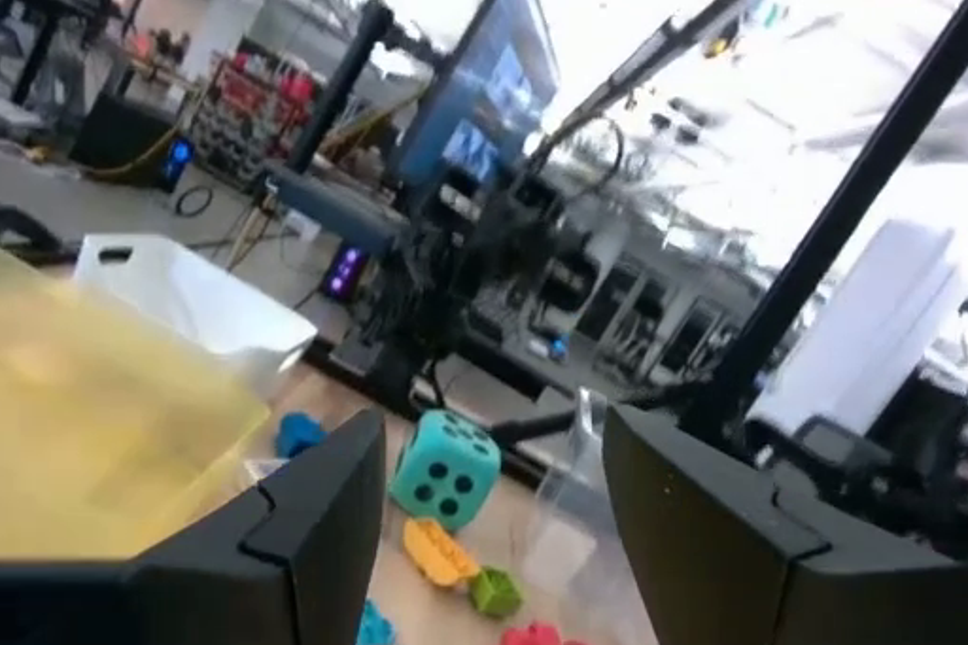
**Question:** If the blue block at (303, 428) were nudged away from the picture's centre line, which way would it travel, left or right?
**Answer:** left

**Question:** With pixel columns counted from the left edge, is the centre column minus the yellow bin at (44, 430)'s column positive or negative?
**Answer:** positive

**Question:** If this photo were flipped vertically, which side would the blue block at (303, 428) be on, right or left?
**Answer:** left

